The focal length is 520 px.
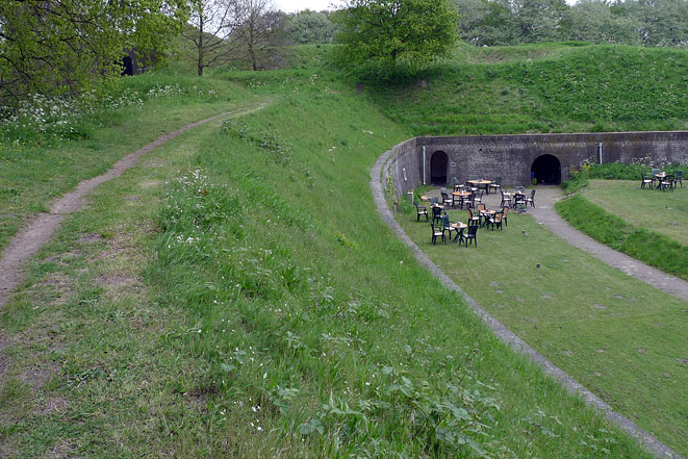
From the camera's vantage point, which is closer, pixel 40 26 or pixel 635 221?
pixel 40 26

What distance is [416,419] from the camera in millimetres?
4124

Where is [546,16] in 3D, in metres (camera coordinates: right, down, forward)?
(18.36, -19.37, 46.89)

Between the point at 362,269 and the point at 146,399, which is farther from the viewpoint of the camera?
the point at 362,269

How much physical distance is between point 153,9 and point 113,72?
1.95m

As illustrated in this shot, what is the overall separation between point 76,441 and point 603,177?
2687 cm

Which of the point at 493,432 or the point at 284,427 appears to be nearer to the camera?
the point at 284,427

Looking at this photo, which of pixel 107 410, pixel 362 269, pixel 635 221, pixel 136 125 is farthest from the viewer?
pixel 136 125

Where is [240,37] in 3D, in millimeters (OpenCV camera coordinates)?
(-8009, -14873, 39300)

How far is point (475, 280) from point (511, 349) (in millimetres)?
5479

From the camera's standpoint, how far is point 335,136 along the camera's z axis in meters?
20.7

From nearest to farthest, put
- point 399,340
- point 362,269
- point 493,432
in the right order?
point 493,432
point 399,340
point 362,269

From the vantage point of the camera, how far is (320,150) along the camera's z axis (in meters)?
17.7

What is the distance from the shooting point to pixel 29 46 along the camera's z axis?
9.59 meters

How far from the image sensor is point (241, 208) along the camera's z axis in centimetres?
842

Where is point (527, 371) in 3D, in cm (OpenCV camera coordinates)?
(237, 183, 695)

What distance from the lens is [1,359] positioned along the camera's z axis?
3910 millimetres

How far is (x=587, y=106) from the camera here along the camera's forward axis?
2959cm

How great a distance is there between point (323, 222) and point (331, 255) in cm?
197

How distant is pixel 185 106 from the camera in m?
20.3

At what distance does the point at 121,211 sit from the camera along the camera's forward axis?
731 cm

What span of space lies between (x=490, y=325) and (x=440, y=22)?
86.4ft

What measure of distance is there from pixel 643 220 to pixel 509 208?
1171 centimetres
